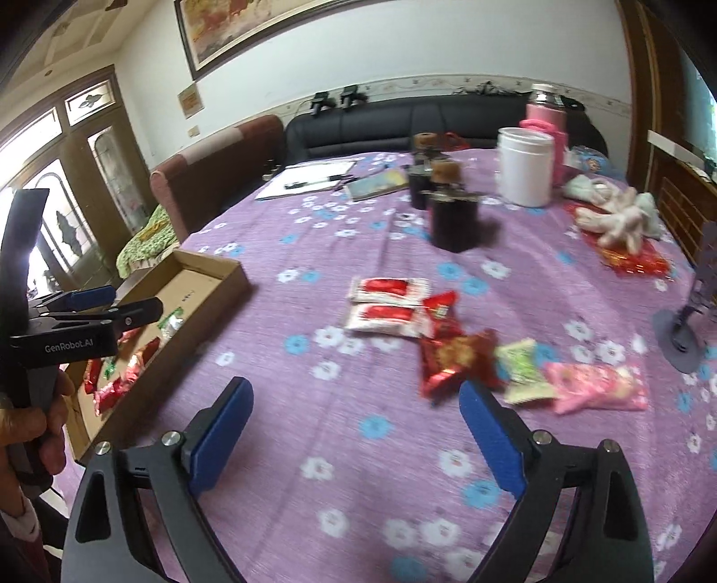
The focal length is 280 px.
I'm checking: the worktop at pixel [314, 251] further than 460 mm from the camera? no
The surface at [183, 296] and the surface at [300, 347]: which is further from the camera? the surface at [183, 296]
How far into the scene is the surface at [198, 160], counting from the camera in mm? 1127 mm
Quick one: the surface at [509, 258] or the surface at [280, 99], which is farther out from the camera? the surface at [280, 99]
